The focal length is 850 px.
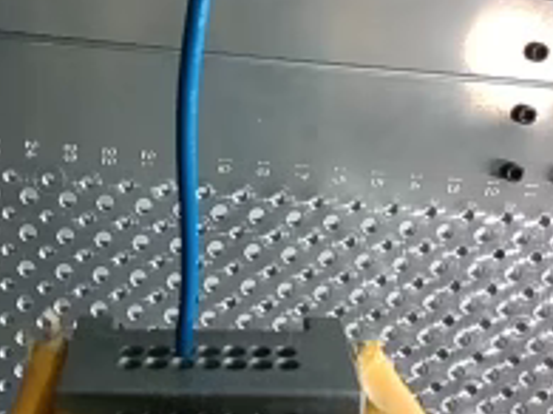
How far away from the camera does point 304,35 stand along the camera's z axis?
428 millimetres

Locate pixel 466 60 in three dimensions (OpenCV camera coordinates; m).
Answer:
(0.093, -0.072, 0.440)

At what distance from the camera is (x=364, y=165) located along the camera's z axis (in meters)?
0.45

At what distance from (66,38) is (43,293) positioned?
135 mm

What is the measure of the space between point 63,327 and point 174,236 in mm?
79

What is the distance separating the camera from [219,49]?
426 mm

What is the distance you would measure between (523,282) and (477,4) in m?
0.15

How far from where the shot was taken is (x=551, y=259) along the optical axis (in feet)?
1.55

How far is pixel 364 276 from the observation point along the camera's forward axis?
464 millimetres

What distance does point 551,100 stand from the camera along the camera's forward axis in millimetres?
449

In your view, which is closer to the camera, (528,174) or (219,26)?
(219,26)

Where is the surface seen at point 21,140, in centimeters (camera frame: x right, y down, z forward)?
(-13.0, -3.4, 42.7)

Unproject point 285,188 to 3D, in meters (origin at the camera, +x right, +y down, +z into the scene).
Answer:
(0.004, -0.010, 0.448)

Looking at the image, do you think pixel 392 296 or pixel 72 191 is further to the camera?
pixel 392 296

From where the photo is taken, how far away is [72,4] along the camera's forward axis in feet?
1.36

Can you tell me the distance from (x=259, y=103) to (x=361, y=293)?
0.389 ft

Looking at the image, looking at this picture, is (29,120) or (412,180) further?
(412,180)

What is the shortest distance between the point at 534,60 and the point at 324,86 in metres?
0.10

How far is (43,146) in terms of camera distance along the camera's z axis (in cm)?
42.9

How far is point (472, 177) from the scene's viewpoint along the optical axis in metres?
0.46

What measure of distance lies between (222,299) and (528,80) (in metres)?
0.19
